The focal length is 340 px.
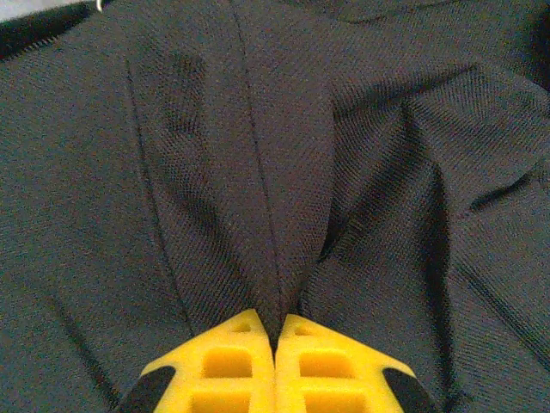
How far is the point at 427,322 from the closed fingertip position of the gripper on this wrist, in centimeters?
5.3

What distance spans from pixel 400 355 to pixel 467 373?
20mm

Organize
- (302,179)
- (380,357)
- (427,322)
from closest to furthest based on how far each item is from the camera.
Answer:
(380,357) < (302,179) < (427,322)

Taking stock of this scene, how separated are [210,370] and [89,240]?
76mm

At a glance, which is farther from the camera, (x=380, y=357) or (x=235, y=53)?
(x=235, y=53)

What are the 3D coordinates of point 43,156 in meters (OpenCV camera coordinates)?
(-0.084, -0.017, 0.119)

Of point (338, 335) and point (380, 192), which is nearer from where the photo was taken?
point (338, 335)

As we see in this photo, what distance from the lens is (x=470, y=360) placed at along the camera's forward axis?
10.4cm

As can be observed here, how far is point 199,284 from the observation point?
102mm

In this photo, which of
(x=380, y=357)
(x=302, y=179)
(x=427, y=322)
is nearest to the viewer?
(x=380, y=357)

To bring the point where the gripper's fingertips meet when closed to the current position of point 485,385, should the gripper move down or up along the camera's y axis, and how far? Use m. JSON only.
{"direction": "down", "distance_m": 0.021}

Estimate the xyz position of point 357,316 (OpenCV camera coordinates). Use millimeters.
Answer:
(27, 39, 116)

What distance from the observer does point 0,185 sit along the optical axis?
11.9 cm

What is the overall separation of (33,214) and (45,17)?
0.14 meters

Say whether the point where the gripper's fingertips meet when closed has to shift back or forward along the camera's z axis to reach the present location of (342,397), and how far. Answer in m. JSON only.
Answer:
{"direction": "back", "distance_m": 0.035}

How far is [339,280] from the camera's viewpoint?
0.393 ft

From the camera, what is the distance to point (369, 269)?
0.12 meters

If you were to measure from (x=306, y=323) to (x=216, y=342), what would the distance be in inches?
0.89

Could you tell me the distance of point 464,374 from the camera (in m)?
0.10

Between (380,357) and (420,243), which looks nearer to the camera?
(380,357)

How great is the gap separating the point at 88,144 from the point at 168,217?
4.4 cm

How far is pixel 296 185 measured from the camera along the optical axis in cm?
9.0

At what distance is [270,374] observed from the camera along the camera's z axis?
6.1 cm

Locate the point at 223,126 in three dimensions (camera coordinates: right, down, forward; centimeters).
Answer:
(-1.5, -2.0, 8.8)

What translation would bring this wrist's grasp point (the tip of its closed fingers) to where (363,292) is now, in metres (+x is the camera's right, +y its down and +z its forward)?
(0.029, -0.004, 0.023)

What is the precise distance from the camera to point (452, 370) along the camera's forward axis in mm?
105
